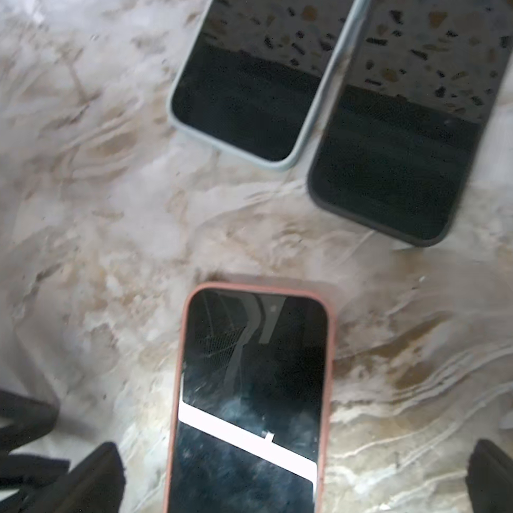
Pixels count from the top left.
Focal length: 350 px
Horizontal side of the fingertips where the dark-rimmed phone at (x=416, y=92) appears: right
The horizontal direction the dark-rimmed phone at (x=416, y=92) must move in the image to reach the light-rimmed phone at (x=253, y=49) is left.
Gripper direction (vertical, image) to get away from the dark-rimmed phone at (x=416, y=92): down.
